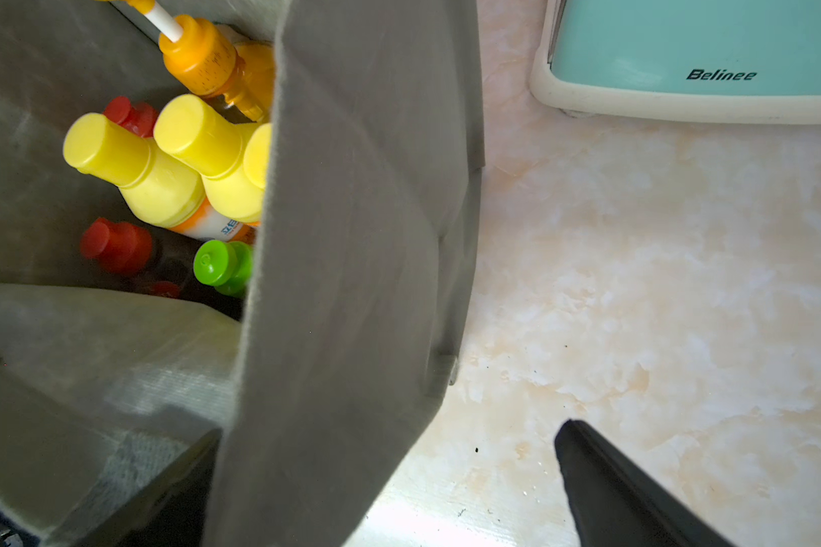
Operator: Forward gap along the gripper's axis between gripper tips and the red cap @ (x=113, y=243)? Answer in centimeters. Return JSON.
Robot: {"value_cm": 11.9}
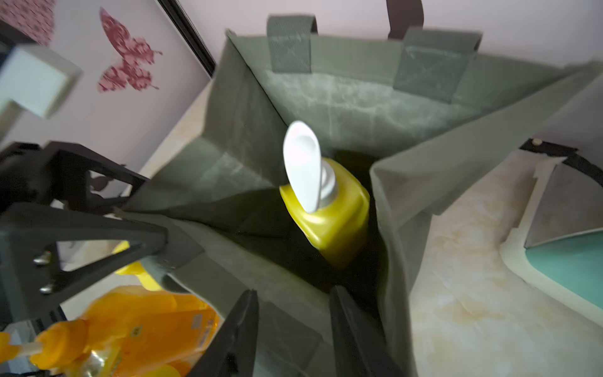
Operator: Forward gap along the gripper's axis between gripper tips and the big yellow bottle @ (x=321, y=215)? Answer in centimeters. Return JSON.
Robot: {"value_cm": 8.4}
